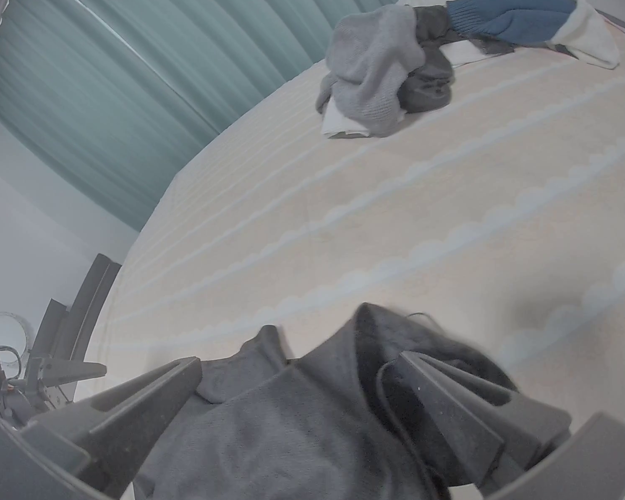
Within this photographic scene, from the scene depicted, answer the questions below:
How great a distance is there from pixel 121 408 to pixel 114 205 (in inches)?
103.58

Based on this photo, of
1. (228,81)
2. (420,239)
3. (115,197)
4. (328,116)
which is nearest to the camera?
(420,239)

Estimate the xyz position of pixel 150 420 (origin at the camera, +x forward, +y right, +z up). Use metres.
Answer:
(0.048, -0.052, -0.056)

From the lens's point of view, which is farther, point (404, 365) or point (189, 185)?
point (189, 185)

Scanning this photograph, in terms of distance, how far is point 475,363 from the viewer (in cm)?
8.5

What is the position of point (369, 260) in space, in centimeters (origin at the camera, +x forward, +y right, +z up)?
(16.1, 4.3, -0.8)

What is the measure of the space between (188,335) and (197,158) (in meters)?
1.169

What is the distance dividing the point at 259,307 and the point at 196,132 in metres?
1.609

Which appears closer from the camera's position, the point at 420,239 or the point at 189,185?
the point at 420,239

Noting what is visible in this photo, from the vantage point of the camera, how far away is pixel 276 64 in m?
1.026

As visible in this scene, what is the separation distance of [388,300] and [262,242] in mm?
160

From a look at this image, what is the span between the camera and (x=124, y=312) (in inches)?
17.17

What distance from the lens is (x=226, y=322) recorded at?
20.8 centimetres

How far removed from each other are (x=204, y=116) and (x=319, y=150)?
55.32 inches

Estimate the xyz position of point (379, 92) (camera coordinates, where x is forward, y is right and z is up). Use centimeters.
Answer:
(19.1, 7.2, 16.1)

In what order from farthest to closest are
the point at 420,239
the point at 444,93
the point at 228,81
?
the point at 228,81, the point at 444,93, the point at 420,239

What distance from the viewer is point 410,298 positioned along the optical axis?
0.427 feet

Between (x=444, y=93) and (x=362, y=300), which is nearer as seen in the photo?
(x=362, y=300)

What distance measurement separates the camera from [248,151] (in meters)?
0.497

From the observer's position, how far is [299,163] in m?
0.304

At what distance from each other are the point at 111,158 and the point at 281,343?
7.151 ft

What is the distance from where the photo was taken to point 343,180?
227mm

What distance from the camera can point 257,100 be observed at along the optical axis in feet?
3.893
